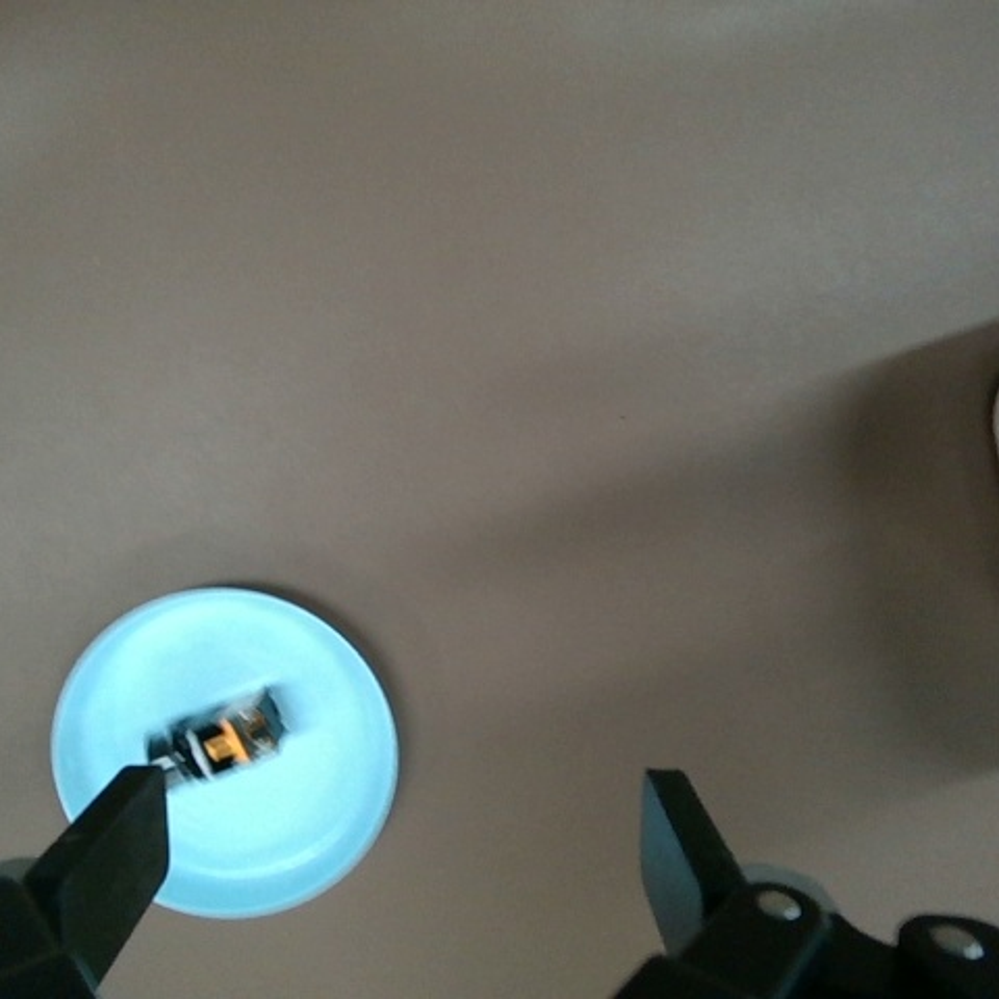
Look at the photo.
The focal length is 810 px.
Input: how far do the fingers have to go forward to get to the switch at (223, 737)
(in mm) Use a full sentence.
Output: The forward distance from the fingertips along the tool axis to the switch at (223, 737) is 248 mm.
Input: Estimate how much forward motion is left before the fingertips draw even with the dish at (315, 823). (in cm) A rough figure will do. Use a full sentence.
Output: The dish at (315, 823) lies ahead of the gripper tips, along the gripper axis, by 28 cm.
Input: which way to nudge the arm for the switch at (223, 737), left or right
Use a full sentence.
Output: To reach the switch at (223, 737), the hand has to go left.
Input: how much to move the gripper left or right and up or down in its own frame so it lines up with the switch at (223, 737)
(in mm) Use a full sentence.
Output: The alignment correction needed for the switch at (223, 737) in gripper coordinates is 111 mm to the left and 79 mm down.
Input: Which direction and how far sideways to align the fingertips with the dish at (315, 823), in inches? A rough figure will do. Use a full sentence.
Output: Relative to the jaws, the side-to-side position of the dish at (315, 823) is 3 in to the left.
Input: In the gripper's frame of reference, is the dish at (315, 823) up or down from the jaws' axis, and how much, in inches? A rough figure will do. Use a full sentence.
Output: In the gripper's frame, the vertical correction needed to align with the dish at (315, 823) is 5 in down.
